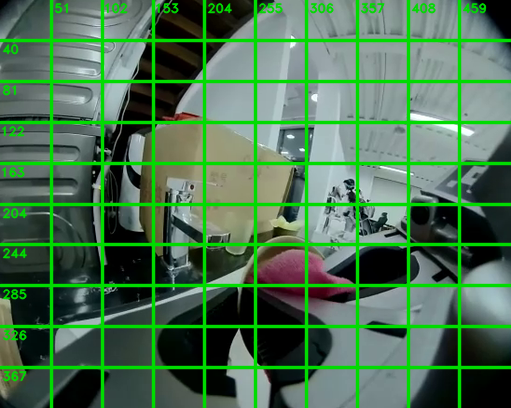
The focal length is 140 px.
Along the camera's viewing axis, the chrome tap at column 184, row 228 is 18.2 centimeters out.
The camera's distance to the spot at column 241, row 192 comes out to 44.0 centimeters.
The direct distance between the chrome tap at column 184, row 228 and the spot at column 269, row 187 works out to 42.9 centimeters.
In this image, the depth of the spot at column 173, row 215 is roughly 20.8 centimeters.
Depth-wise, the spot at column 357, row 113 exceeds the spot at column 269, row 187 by 156.4 centimeters.
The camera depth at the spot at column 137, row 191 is 82.9 centimeters.
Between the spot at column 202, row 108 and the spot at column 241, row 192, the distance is 133.8 centimeters.
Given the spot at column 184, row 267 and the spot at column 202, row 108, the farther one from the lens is the spot at column 202, row 108.
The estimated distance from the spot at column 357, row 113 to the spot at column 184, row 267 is 336.1 centimeters.
